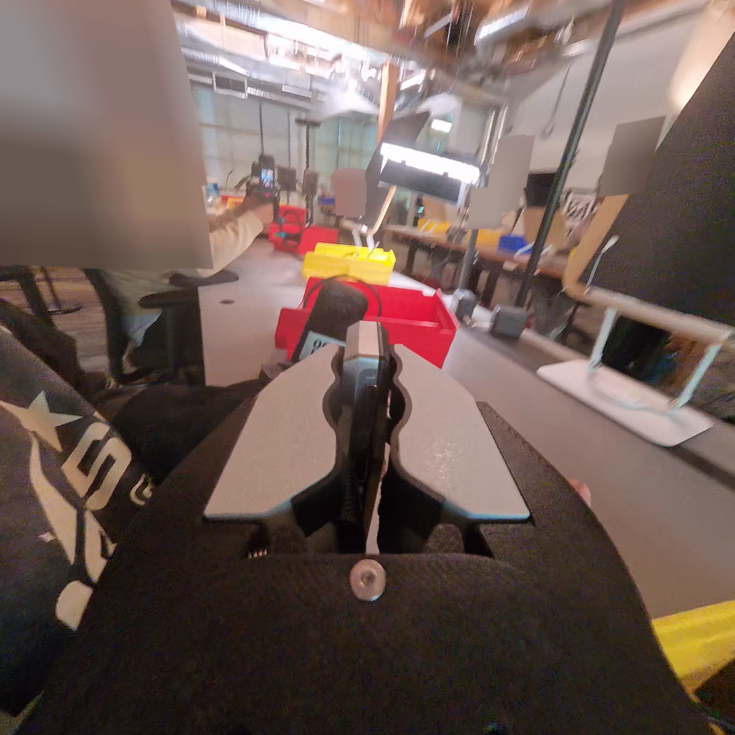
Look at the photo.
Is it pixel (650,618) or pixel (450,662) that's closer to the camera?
pixel (450,662)
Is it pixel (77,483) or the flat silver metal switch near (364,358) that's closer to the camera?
the flat silver metal switch near (364,358)
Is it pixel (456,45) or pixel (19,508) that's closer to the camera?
pixel (19,508)
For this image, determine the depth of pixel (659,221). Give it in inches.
19in
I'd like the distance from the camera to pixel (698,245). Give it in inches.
17in
